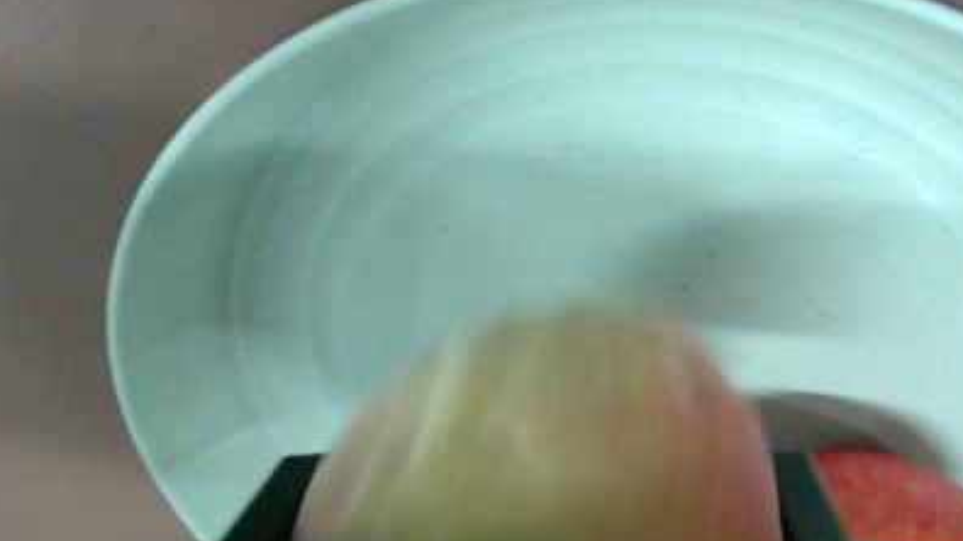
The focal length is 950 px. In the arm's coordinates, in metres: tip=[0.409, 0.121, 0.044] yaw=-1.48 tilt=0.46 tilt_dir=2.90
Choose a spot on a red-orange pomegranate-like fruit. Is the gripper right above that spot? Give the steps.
Red-orange pomegranate-like fruit: at (927, 525)
Spot straight below the gripper: (593, 302)
Offset right in the picture ~ 0.070 m
Offset up in the picture ~ -0.019 m
Picture right, in the arm's axes = (cos(yaw), sin(yaw)) = (cos(-1.48), sin(-1.48)) = (0.091, -0.996)
Picture up, in the arm's axes = (-sin(yaw), cos(yaw)) = (0.996, 0.091)
Move = offset right * picture right + offset up * picture up = 0.070 * (0.091, -0.996) + (-0.019) * (0.996, 0.091) = (-0.013, -0.071) m
Goal = tip + move = (0.409, 0.121) + (-0.013, -0.071) = (0.396, 0.050) m
Distance to move = sqrt((-0.013)**2 + (-0.071)**2) = 0.072 m
Lined up (within 0.02 m)? 0.072 >= 0.02, so no
